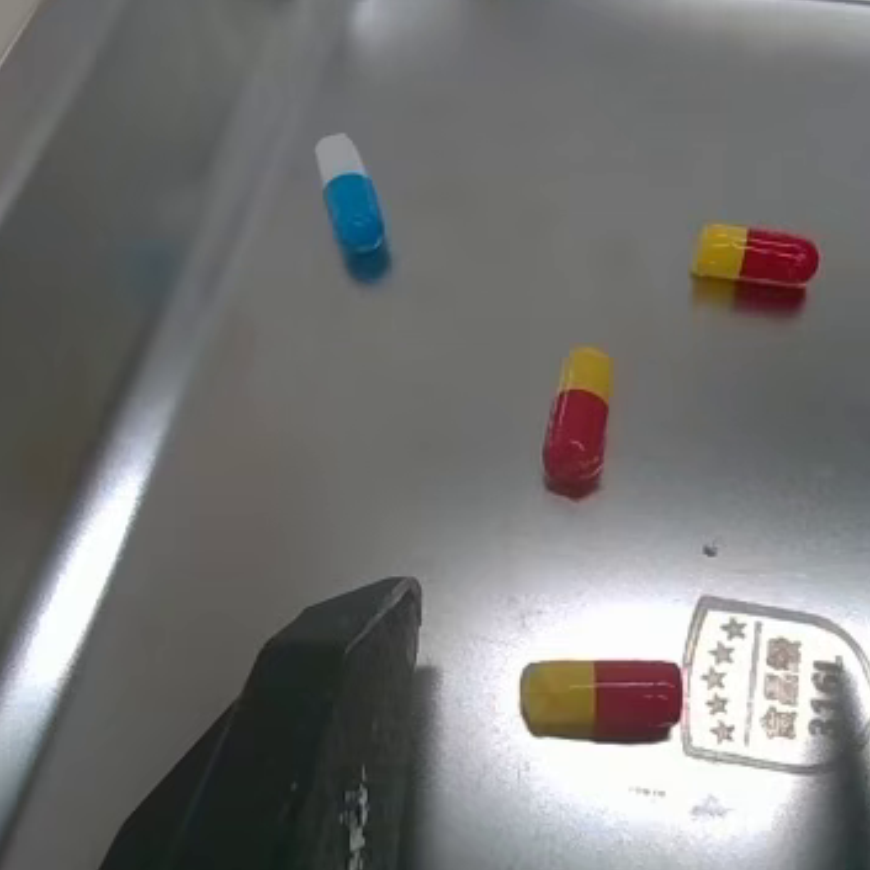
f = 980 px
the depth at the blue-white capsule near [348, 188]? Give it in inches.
It's about 5.5 inches away.
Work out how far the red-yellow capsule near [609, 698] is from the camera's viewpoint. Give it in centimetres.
10.6 centimetres.
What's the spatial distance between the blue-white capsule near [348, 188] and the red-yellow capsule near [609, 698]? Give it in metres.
0.082 metres or so.
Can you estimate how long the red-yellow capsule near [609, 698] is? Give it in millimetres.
About 18 millimetres.
